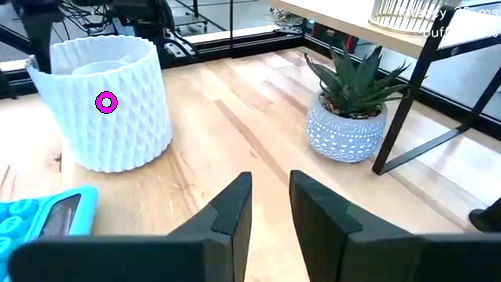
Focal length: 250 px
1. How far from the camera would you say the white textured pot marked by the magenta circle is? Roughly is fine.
0.24 meters
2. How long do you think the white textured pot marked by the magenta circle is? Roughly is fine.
0.16 meters
